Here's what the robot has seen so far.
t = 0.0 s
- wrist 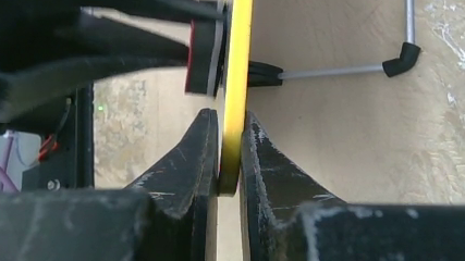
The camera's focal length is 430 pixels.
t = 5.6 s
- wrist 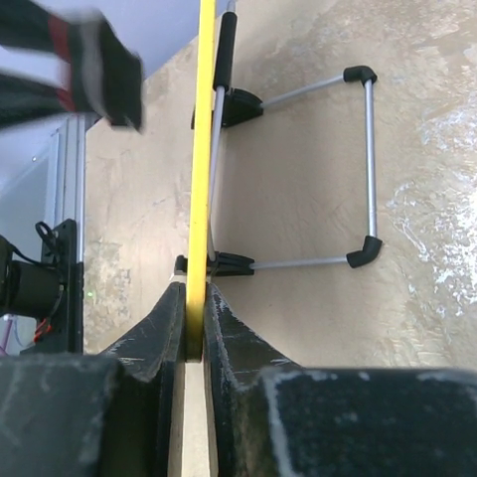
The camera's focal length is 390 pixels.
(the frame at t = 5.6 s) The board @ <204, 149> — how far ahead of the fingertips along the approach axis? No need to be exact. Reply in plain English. 27 millimeters ahead.
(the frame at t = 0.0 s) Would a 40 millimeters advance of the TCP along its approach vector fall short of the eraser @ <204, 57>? Yes.
